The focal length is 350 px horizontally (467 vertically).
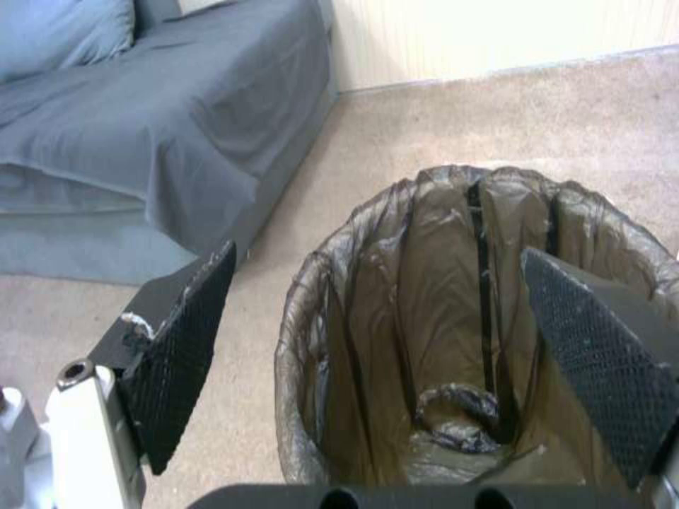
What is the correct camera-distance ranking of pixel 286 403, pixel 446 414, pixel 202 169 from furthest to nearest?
pixel 202 169, pixel 446 414, pixel 286 403

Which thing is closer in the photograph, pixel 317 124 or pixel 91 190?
pixel 91 190

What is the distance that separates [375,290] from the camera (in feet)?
1.02

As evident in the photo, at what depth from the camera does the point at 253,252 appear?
77.4 cm

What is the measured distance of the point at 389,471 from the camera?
1.279 feet

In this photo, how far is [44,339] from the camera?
0.76 m

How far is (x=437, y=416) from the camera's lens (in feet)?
1.33

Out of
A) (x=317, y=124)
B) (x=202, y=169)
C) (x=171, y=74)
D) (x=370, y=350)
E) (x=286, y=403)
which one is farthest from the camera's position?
(x=317, y=124)

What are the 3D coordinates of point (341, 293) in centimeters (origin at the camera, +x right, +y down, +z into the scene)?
(0.0, 2.2, 27.9)

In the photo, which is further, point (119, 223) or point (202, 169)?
point (119, 223)

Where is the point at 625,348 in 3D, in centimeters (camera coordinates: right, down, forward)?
(6.0, 1.5, 7.4)

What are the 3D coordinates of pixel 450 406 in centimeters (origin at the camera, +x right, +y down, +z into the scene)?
(12.5, 12.9, 39.8)

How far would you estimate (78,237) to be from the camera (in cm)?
75.7

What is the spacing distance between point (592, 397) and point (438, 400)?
0.34m

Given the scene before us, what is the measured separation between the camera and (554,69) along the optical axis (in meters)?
0.96

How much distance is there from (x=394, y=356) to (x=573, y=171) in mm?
542

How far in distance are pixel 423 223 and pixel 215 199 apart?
399 millimetres

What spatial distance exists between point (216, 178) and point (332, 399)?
0.41 m

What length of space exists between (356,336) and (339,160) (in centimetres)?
68.7

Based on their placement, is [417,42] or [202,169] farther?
[417,42]

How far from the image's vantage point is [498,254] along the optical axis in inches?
11.64

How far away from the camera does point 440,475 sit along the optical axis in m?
0.39

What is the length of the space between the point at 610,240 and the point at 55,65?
53.45 inches
